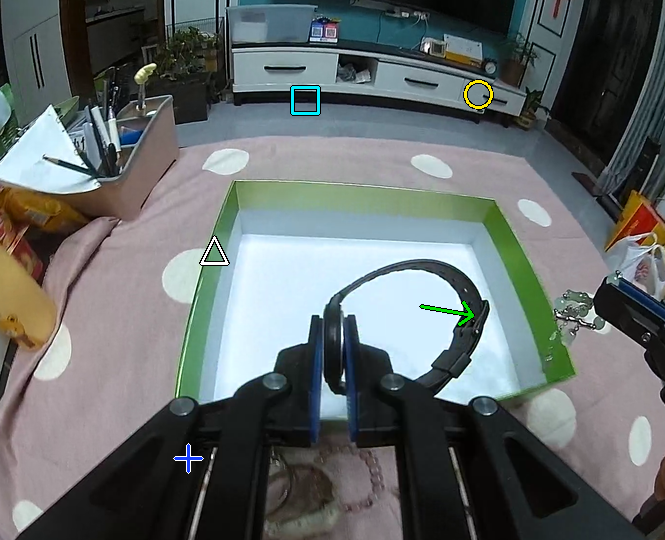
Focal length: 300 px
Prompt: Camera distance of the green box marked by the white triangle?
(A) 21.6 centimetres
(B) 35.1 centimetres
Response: A

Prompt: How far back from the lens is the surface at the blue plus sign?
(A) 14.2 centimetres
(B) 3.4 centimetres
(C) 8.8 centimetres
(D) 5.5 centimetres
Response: D

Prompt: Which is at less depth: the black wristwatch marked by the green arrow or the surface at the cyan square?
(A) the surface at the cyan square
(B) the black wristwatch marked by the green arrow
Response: B

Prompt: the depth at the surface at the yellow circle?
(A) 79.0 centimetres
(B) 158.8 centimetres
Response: B

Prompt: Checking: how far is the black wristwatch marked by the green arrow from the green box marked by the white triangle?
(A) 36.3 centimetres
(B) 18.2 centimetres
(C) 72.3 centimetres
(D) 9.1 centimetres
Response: B

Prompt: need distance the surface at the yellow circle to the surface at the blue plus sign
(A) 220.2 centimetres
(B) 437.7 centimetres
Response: A

